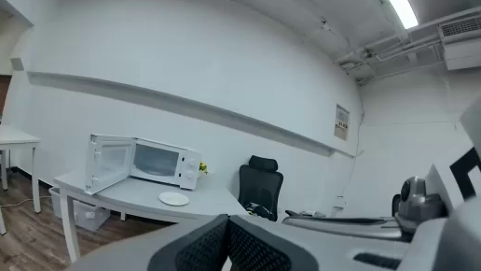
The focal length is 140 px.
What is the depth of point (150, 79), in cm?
123.6
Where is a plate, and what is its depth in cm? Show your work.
Pixel: (174, 199)
Endpoints: (158, 196), (189, 202)
Size in the image = sqrt((189 - 158)^2 + (202 - 196)^2) = 32 px
Actual size ≈ 15.6 cm
Distance from the camera = focal length * actual size / size in the image = 140 * 15.6 / 32 = 68.2 cm
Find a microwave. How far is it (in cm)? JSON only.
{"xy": [114, 159], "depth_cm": 58.7}
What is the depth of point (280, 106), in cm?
167.7
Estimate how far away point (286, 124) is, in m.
1.715
